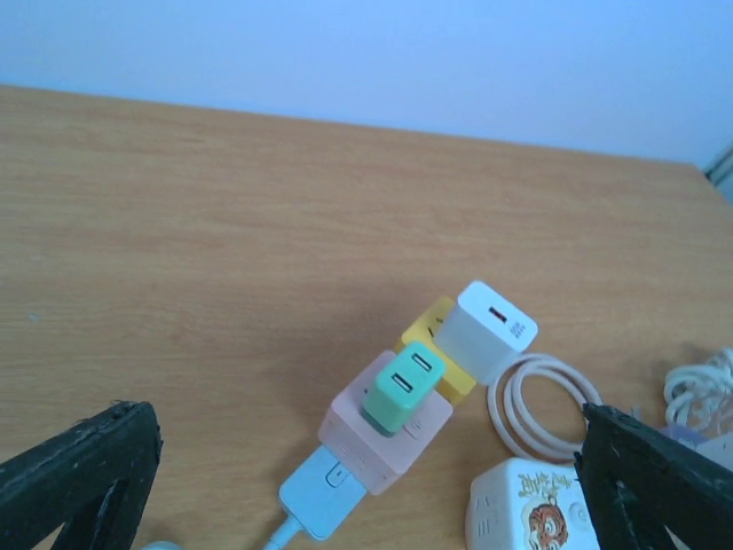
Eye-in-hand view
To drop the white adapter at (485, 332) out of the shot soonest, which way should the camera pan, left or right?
Left.
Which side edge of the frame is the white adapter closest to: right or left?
Right.
